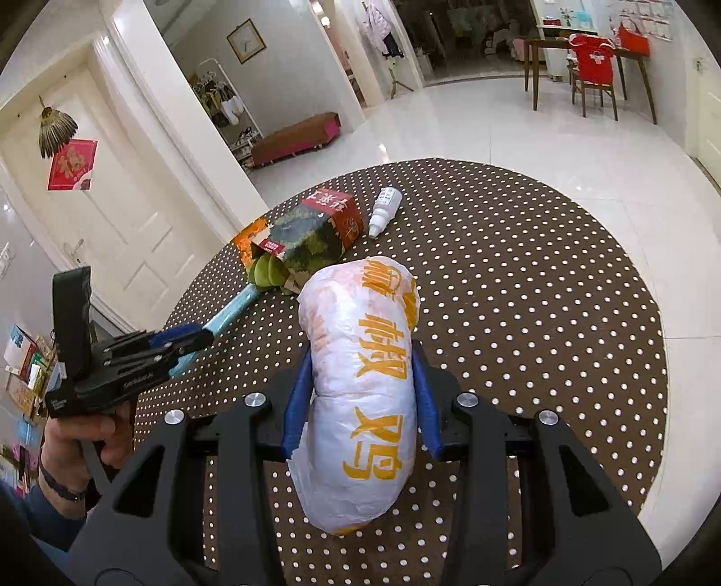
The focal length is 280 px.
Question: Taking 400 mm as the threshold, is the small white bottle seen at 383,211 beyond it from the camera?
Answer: no

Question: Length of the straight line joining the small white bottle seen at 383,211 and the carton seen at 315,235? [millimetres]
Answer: The real-world distance between the small white bottle seen at 383,211 and the carton seen at 315,235 is approximately 78 mm.

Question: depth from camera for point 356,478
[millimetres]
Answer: The distance between the lens and point 356,478 is 73 mm.

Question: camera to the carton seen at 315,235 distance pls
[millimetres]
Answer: The camera depth at the carton seen at 315,235 is 249 mm.

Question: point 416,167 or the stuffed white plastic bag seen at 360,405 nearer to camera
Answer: Between point 416,167 and the stuffed white plastic bag seen at 360,405, the one that comes first in depth is the stuffed white plastic bag seen at 360,405.

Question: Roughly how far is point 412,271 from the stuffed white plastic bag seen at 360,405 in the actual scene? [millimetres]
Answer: The vector from point 412,271 to the stuffed white plastic bag seen at 360,405 has a length of 155 mm.

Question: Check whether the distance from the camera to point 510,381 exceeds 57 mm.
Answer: yes

